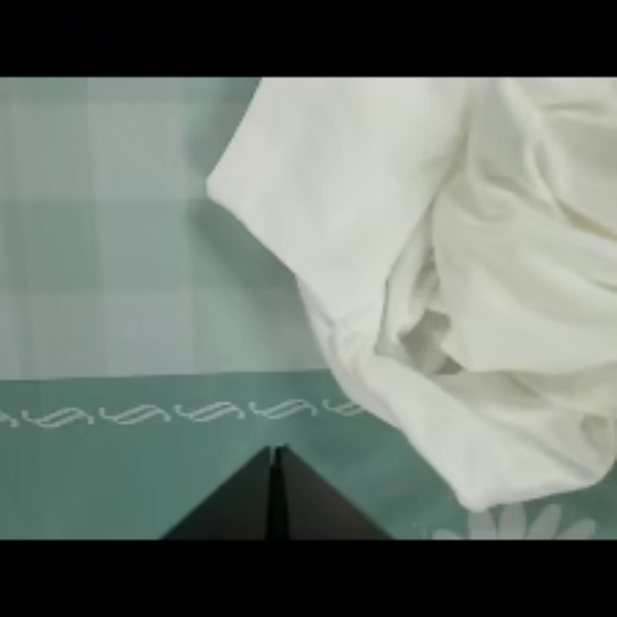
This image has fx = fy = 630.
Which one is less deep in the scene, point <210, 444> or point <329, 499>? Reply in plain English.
Closer: point <329, 499>
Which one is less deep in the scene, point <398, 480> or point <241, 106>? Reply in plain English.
Closer: point <241, 106>
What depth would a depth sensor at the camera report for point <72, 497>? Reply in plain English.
That's 349 mm.
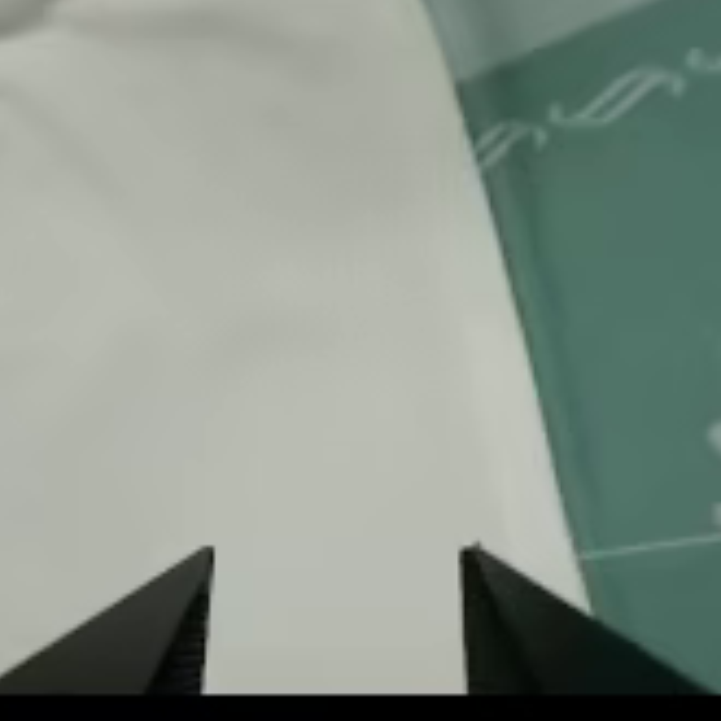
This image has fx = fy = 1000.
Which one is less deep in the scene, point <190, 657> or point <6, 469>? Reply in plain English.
Closer: point <190, 657>
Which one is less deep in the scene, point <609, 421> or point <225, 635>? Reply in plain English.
Closer: point <609, 421>
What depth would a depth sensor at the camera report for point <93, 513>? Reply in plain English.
That's 373 mm.
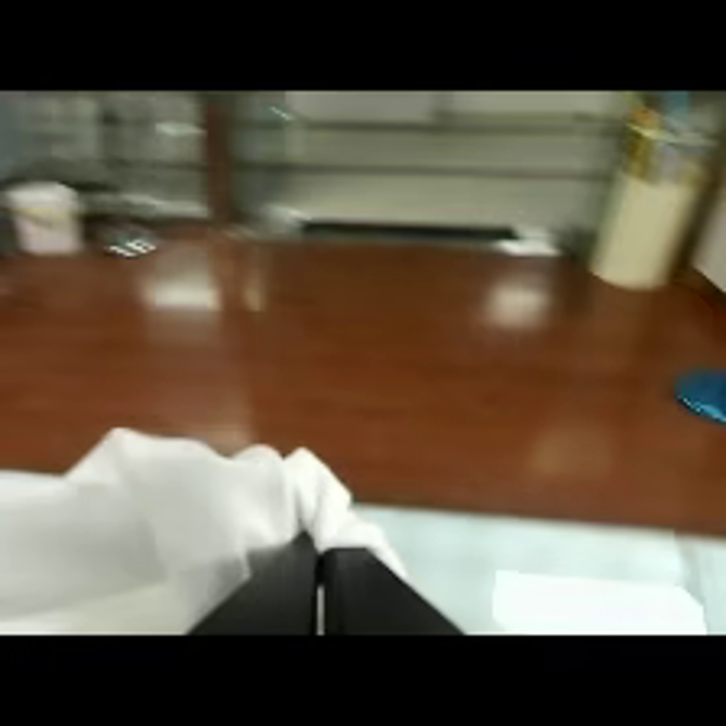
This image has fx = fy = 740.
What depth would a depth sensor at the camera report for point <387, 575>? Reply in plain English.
That's 159 mm.
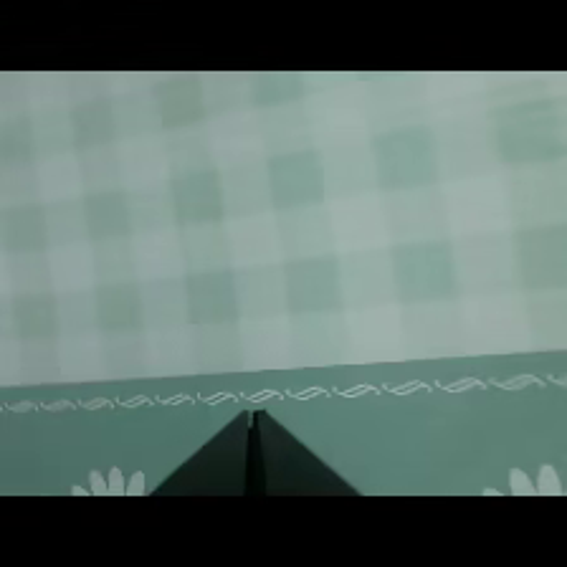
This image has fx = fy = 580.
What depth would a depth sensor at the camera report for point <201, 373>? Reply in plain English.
That's 498 mm.
